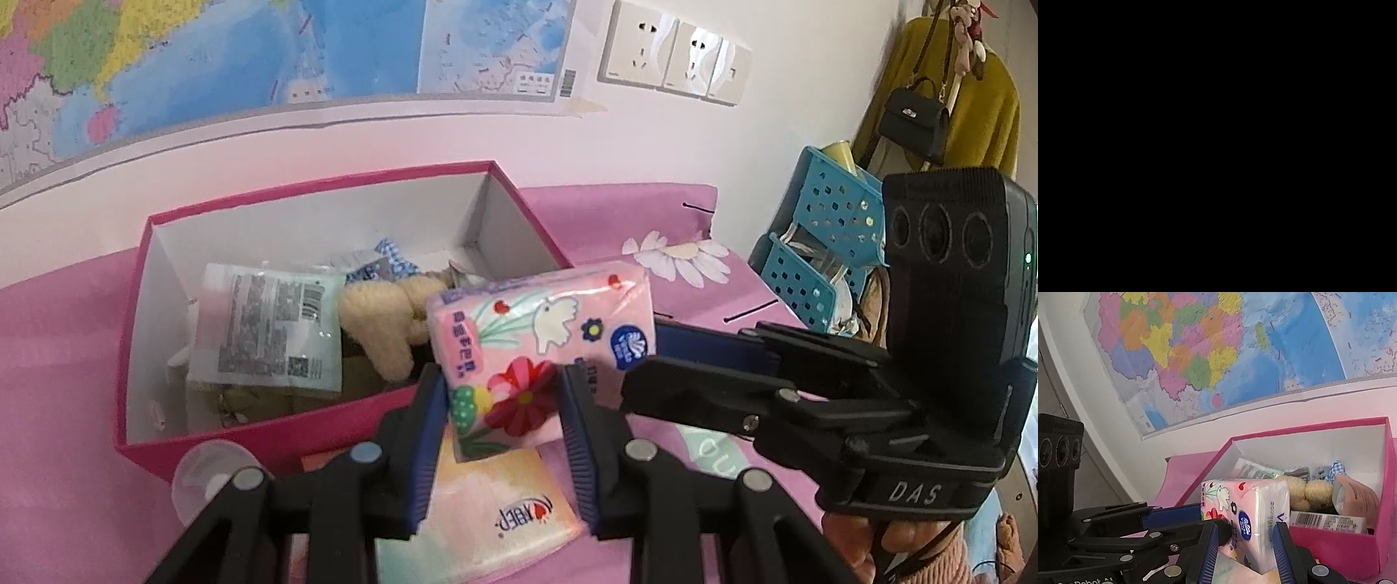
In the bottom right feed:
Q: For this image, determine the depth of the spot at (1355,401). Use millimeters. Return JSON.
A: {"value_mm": 284}
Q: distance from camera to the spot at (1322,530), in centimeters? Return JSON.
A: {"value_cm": 15}
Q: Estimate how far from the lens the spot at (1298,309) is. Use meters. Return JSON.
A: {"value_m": 0.27}
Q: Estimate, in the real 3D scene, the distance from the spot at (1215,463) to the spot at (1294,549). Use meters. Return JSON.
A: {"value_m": 0.31}
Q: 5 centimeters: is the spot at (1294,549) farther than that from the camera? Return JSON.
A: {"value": true}
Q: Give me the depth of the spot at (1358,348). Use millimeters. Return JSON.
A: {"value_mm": 242}
